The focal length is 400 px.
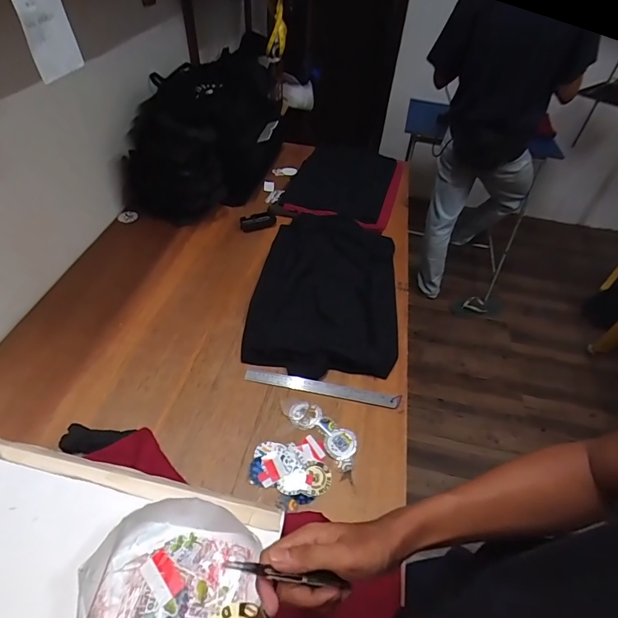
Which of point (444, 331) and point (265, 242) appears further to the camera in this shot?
point (444, 331)

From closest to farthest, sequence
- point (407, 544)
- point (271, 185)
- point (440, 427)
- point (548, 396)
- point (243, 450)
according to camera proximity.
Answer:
point (407, 544) → point (243, 450) → point (271, 185) → point (440, 427) → point (548, 396)

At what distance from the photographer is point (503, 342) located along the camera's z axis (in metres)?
2.10

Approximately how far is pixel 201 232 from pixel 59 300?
0.42 meters

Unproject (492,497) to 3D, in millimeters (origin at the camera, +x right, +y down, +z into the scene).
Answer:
(187, 192, 406)

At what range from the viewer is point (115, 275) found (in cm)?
104.4

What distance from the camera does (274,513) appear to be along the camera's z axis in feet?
1.75

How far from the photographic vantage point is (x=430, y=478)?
4.960 feet

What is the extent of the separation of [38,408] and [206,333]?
1.168ft

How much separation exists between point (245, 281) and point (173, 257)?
0.770 feet

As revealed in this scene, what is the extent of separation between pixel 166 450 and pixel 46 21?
66.6cm

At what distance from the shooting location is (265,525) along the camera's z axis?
0.52 meters

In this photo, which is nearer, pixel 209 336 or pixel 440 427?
pixel 209 336

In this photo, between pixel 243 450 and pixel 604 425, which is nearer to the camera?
pixel 243 450

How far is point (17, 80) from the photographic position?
860 mm

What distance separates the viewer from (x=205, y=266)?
1086 millimetres

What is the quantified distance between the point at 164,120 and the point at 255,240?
38.4 cm

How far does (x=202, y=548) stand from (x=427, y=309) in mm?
1873

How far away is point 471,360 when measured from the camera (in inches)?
77.95

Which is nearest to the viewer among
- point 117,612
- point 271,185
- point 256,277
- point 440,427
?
point 117,612

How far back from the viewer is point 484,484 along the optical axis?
1.367 ft

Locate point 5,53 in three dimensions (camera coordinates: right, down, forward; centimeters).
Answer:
(-62.5, -52.7, 81.9)

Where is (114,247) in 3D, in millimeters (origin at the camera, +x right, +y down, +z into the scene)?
(-559, -178, 1142)
